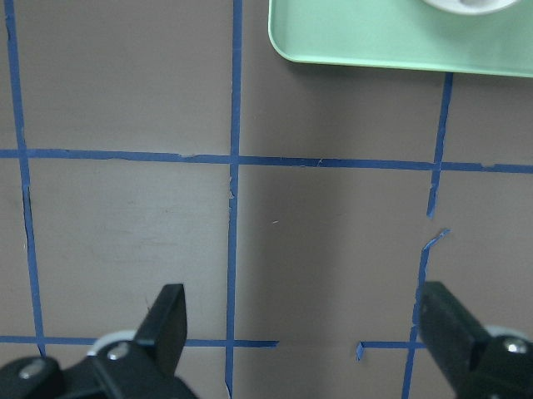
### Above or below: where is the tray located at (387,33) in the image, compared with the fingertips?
The tray located at (387,33) appears above the fingertips in the image.

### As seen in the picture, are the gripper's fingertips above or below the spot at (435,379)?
The gripper's fingertips appear above the spot at (435,379) in the picture.

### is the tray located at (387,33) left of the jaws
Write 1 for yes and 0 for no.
0

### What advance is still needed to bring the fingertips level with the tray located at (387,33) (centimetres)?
About 30.8 cm, forward only.

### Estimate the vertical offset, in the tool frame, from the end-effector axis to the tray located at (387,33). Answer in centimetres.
The gripper should go 16.0 cm up.

